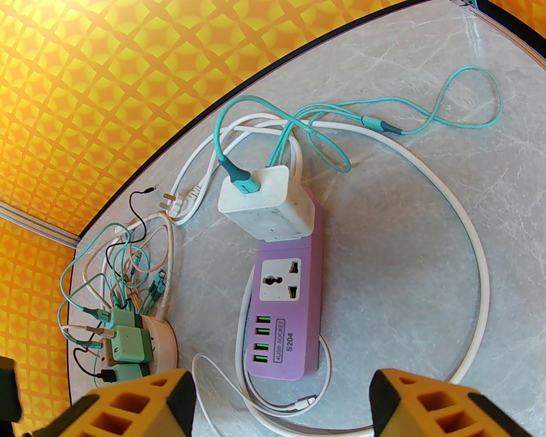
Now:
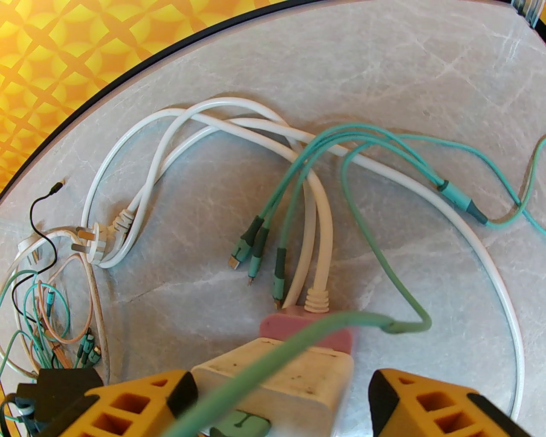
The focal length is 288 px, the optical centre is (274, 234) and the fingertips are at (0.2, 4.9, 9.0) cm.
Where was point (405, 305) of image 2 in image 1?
[351, 192]
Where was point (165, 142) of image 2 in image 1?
[219, 144]
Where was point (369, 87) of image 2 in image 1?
[328, 89]
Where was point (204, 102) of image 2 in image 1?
[239, 119]
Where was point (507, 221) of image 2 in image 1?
[419, 128]
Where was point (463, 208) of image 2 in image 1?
[379, 128]
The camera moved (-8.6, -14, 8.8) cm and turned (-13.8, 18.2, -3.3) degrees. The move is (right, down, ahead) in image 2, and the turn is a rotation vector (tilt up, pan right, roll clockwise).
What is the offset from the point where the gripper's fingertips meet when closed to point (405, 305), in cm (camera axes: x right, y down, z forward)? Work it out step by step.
Same point in image 1: (351, 192)
Lens distortion: small
Corrected for the turn = (351, 192) rotated by (13.8, -18.2, 3.3) degrees = (264, 122)
Shift in y = 122 - 305 = -183 px
Pixels from centre = 122 - 234 = -112 px
Depth = (focal length * move down - pixels from centre * move ahead) / shift = (288 * (-14) - (-112) * 8.8) / (-183) = (-4032 - (-985.6)) / (-183) = -3046.4 / (-183) = 16.6 cm
Right of the camera: about 8.4 cm
Down from the camera: about 4.6 cm
Offset = (right, down, depth) - fingertips = (8.4, 4.6, 16.6) - (0.2, 4.9, 9.0) = (8.2, -0.3, 7.6) cm
Between the fingers? no
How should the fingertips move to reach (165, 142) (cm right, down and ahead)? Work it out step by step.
Same point in image 1: (219, 144)
Lens distortion: small
Corrected for the turn = (219, 144) rotated by (13.8, -18.2, 3.3) degrees = (109, 34)
Shift in y = 34 - 142 = -108 px
Pixels from centre = 34 - 234 = -200 px
Depth = (focal length * move down - pixels from centre * move ahead) / shift = (288 * (-14) - (-200) * 8.8) / (-108) = (-4032 - (-1760)) / (-108) = -2272 / (-108) = 21.0 cm
Right of the camera: about -8.8 cm
Down from the camera: about -7.5 cm
Offset = (right, down, depth) - fingertips = (-8.8, -7.5, 21.0) - (0.2, 4.9, 9.0) = (-9.0, -12.4, 12.0) cm
Between the fingers? no
